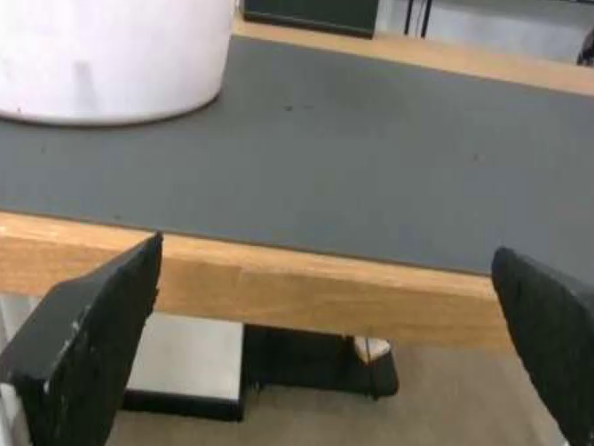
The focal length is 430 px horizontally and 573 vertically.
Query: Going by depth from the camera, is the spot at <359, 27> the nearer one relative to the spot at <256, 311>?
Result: No.
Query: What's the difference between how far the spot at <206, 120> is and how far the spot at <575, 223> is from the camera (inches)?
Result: 1.6
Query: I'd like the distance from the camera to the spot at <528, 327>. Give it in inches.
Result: 4.4
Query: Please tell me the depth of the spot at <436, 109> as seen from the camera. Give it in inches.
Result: 16.2
